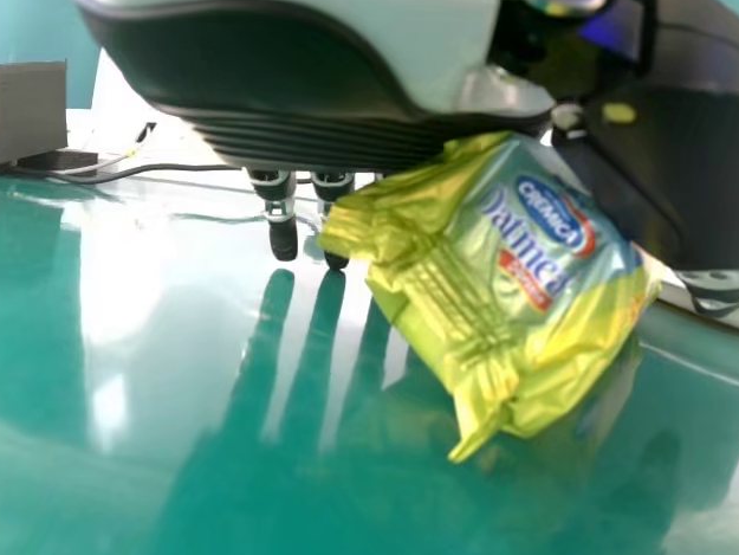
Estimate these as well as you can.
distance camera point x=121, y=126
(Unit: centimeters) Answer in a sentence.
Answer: Its depth is about 60.2 cm.
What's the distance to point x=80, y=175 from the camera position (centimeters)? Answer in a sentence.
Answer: Its depth is about 44.7 cm.
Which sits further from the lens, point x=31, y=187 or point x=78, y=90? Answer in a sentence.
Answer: The farther one is point x=78, y=90.
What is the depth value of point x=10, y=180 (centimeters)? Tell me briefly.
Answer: Approximately 36.4 cm.
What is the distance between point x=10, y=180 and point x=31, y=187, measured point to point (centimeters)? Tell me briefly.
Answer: Around 4.1 cm, point to point.
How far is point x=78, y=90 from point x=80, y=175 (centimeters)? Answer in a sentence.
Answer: It comes to 34.5 cm.
